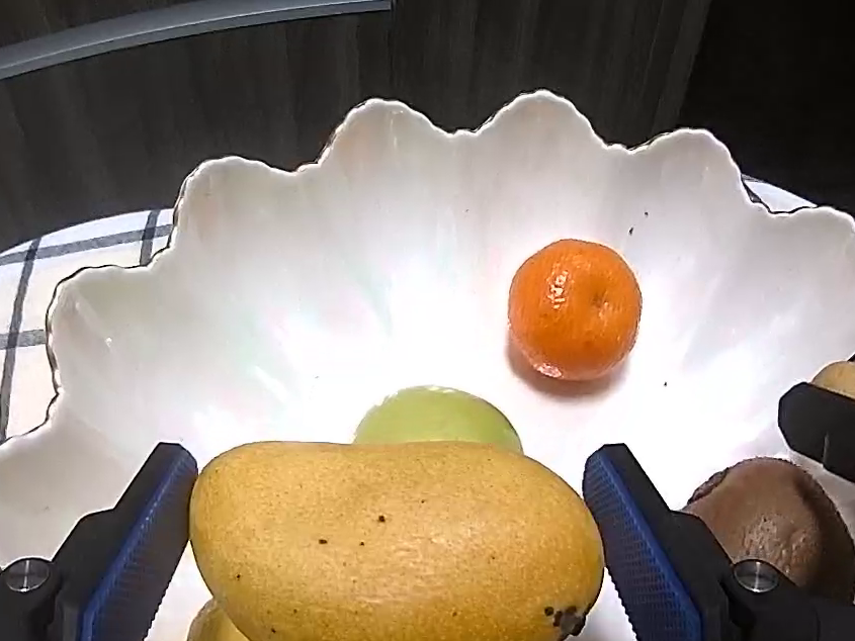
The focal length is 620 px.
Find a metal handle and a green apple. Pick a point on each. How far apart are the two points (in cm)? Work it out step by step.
Metal handle: at (153, 35), depth ~ 59.8 cm
Green apple: at (436, 414), depth ~ 15.7 cm
Difference across the image ~ 40.6 cm
Depth difference = 59.8 - 15.7 = 44.1 cm
Distance = sqrt(difference across the image**2 + depth difference**2) = sqrt(40.6**2 + 44.1**2) = 59.9 cm
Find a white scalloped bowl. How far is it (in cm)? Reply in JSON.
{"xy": [294, 231], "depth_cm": 21.2}
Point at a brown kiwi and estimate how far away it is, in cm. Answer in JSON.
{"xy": [773, 524], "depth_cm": 12.7}
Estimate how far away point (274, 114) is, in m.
0.71
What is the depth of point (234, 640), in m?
0.11
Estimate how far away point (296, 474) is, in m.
0.11
